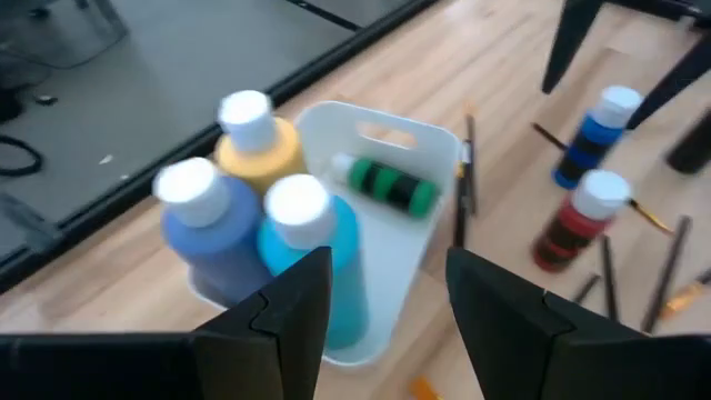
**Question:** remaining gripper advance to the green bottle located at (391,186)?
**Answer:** 209mm.

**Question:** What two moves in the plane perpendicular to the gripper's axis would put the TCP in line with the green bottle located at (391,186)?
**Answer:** Right 18mm, down 39mm.

